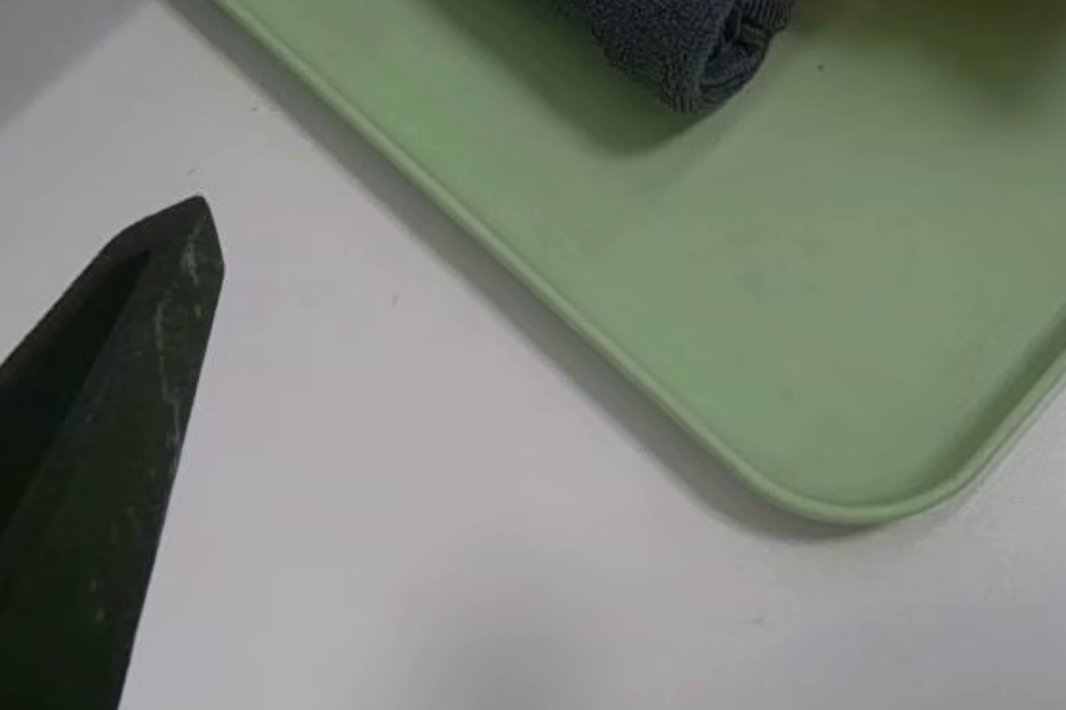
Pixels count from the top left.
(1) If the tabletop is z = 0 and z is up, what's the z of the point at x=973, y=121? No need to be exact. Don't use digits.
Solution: Zero centimetres
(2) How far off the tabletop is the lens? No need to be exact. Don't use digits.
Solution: Twenty-six centimetres
